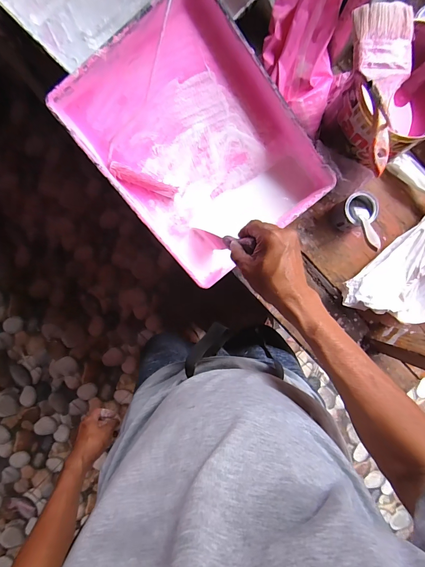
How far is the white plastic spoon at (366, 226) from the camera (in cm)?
49.2
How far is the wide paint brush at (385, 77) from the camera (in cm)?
39.2
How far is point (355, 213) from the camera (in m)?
0.51
